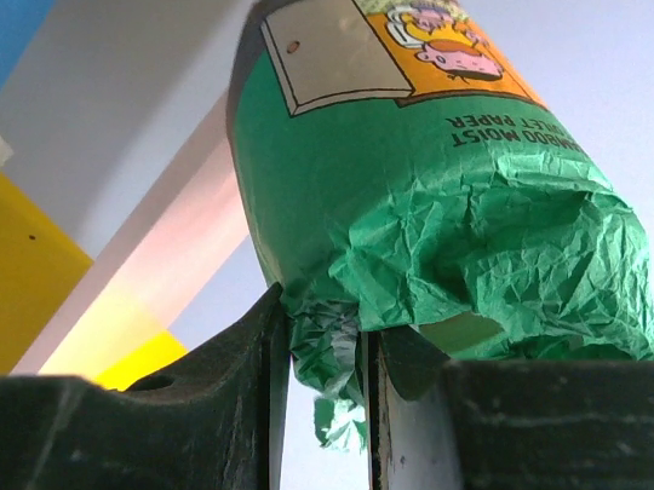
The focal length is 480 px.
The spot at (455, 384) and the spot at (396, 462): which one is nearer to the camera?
spot at (455, 384)

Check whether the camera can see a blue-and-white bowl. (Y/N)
N

